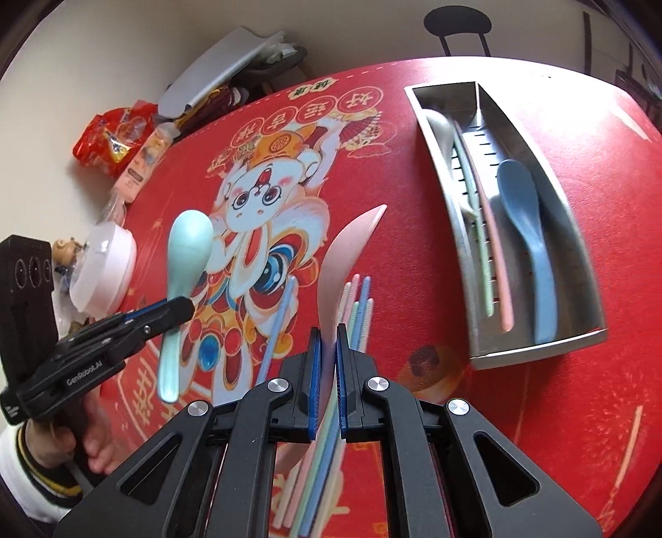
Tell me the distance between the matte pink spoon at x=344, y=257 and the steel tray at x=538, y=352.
Approximately 11.7 cm.
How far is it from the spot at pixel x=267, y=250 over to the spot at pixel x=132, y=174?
approx 67.0 cm
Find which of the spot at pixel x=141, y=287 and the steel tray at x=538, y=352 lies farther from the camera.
The spot at pixel x=141, y=287.
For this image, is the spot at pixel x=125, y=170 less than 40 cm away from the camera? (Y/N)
N
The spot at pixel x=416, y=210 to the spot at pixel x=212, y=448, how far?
They're about 21.3 cm apart.
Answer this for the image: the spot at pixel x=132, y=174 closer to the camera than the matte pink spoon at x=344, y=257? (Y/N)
N
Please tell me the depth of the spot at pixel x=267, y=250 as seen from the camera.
Close to 25.7 cm.
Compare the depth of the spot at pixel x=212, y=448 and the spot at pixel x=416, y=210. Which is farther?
The spot at pixel x=416, y=210 is deeper.
